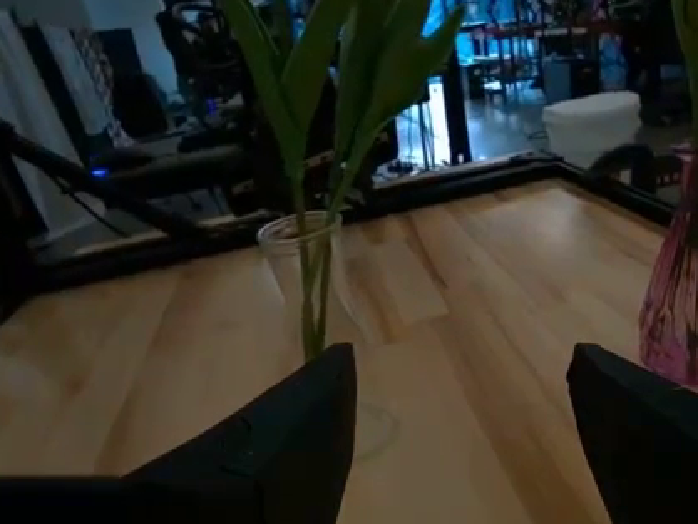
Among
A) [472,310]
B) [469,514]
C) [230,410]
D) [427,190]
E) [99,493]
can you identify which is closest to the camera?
[99,493]

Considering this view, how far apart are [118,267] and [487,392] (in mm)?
556

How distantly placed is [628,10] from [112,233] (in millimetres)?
4862

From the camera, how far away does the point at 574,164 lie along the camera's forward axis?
0.73 m

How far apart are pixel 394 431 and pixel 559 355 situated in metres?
0.13

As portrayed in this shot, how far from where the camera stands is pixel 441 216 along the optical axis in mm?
705

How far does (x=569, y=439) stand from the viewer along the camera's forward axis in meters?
0.30

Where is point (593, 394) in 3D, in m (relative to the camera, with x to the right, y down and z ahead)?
(0.042, 0.023, 0.089)

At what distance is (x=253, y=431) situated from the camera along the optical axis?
7.0 centimetres

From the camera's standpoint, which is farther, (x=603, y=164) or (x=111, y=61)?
(x=111, y=61)

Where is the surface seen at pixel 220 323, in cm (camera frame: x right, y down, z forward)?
(-12.3, 6.0, 54.3)

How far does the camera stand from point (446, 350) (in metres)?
0.41

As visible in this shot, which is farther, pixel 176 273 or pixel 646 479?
pixel 176 273

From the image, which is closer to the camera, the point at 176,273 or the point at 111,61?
the point at 176,273

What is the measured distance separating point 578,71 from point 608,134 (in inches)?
105.16

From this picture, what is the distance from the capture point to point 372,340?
452mm

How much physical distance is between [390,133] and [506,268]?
190 millimetres

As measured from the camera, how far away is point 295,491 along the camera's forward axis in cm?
6.9

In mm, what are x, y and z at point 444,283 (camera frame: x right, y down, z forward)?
(93, 21, 520)

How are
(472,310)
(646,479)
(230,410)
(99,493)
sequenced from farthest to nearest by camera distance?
(472,310) > (230,410) > (646,479) > (99,493)

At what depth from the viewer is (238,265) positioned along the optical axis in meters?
0.69

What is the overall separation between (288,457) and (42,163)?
727mm

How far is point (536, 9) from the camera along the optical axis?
188.57 inches
